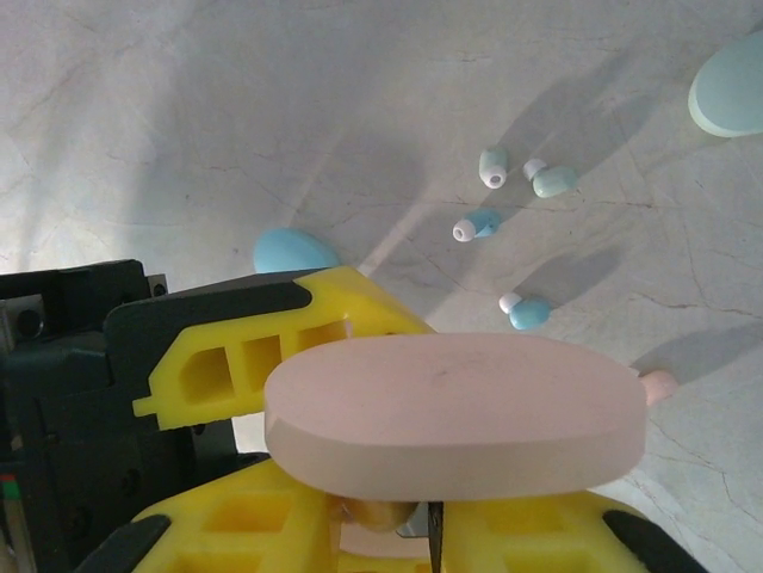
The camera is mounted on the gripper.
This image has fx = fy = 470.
**Question:** quick check: the mint case at column 730, row 87 left or right of the tool tip
a) left
b) right
**Answer:** b)

**Question:** Which way is the light blue case at column 292, row 251 from the gripper, left or right?
a) left
b) right
**Answer:** a)

**Question:** How far ahead of the fingertips is the mint case at column 730, row 87, measured along the gripper's pointing direction?
a) 76 mm
b) 150 mm
**Answer:** b)

**Question:** Compute the distance from the fingertips to the small pinkish earbud at column 379, row 515.
**Answer:** 14 mm

**Question:** Gripper-frame vertical error to the mint case at column 730, row 87?
a) 61 mm down
b) 61 mm up
**Answer:** b)

